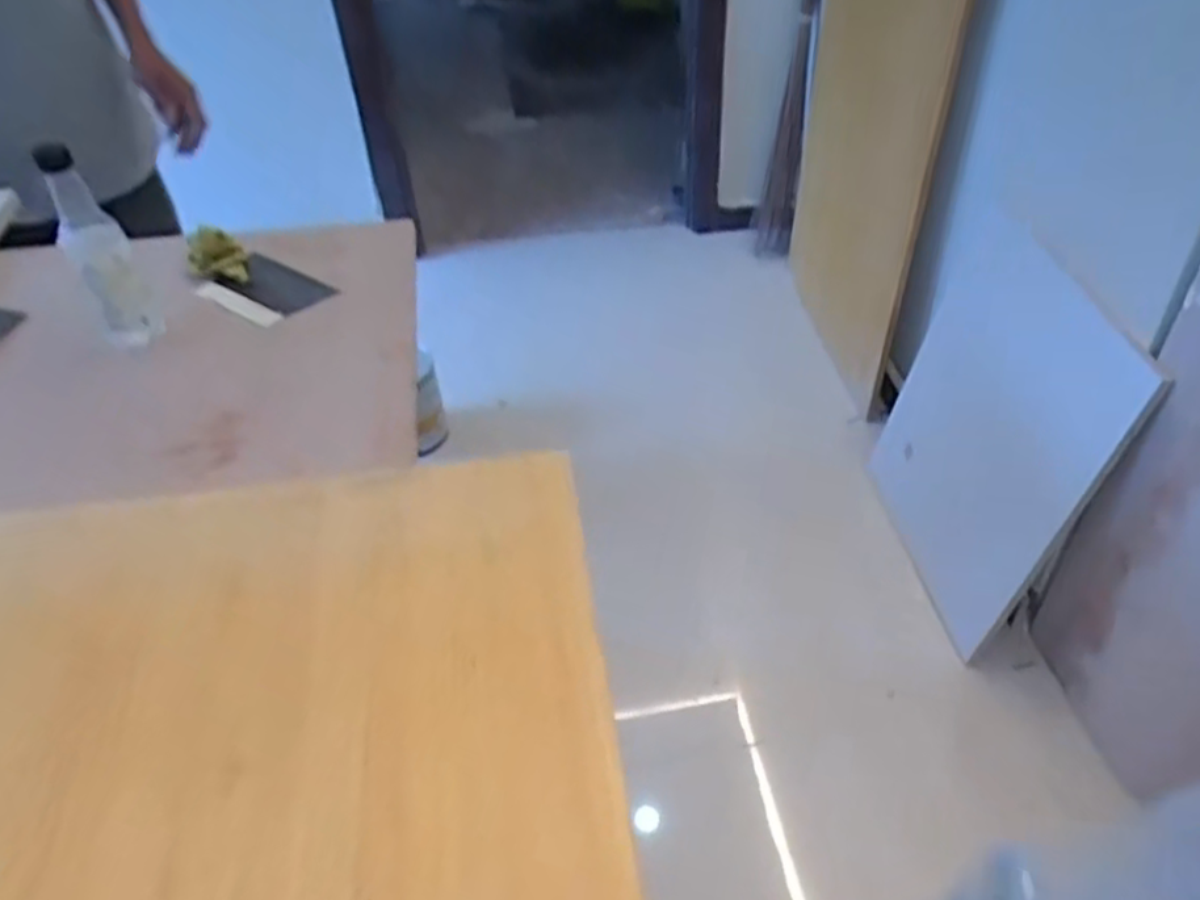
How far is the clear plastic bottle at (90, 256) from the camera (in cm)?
91.6
